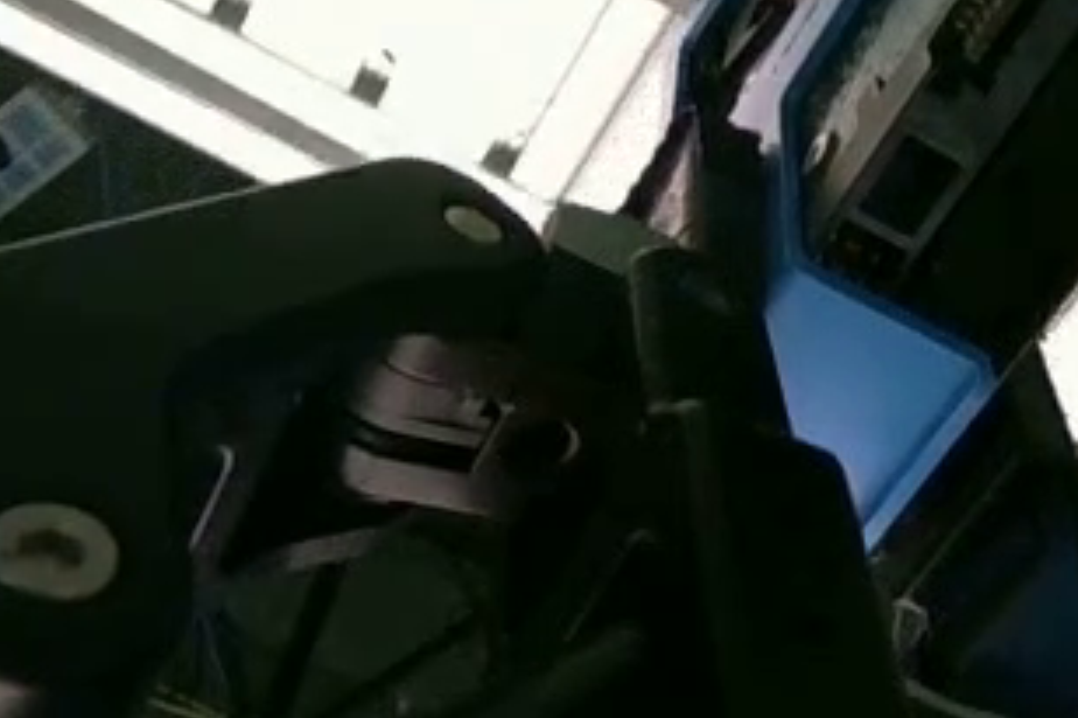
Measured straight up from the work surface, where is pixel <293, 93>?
approx. 0.0 centimeters
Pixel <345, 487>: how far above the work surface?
approx. 27.3 centimeters
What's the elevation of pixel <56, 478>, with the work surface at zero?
approx. 30.1 centimeters
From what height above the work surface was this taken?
approx. 35.7 centimeters
